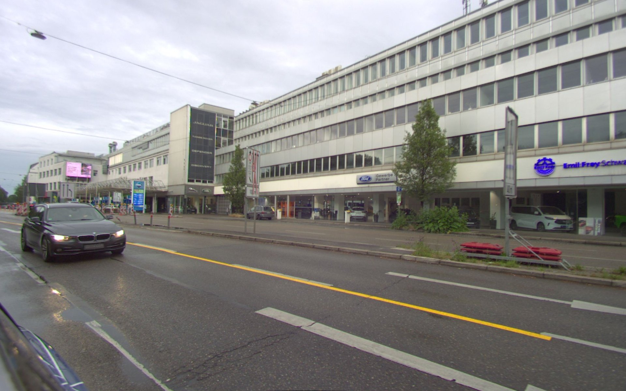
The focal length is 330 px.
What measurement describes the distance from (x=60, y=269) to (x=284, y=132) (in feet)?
125

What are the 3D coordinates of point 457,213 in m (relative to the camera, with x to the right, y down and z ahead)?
(10.18, 1.29, 22.13)

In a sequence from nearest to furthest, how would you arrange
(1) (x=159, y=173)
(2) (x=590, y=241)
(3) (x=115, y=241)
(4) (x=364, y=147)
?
(3) (x=115, y=241)
(2) (x=590, y=241)
(4) (x=364, y=147)
(1) (x=159, y=173)

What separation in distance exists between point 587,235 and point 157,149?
70409mm

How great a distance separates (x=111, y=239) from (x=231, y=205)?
157 ft

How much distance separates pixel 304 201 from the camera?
2334 inches

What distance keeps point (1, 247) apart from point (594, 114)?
2929 cm

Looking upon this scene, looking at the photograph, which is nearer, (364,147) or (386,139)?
(386,139)

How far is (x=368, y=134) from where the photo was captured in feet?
107

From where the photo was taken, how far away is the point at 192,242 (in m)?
12.5

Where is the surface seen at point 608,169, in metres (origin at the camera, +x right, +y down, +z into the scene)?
(17.16, -1.38, 18.59)

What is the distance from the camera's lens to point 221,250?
10.3m

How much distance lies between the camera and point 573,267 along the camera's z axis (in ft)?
22.7

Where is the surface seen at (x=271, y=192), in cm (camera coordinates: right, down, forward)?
(-519, -23, 4553)

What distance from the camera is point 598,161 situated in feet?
62.2

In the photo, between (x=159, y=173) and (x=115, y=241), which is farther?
(x=159, y=173)

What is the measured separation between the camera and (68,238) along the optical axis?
27.5 feet

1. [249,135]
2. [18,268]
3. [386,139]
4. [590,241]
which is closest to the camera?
[18,268]

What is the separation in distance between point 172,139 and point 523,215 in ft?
189

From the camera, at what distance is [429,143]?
2362cm

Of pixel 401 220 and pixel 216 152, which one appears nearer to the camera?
pixel 401 220

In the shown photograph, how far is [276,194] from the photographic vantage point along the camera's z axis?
1760 inches

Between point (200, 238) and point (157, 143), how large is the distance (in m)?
62.9
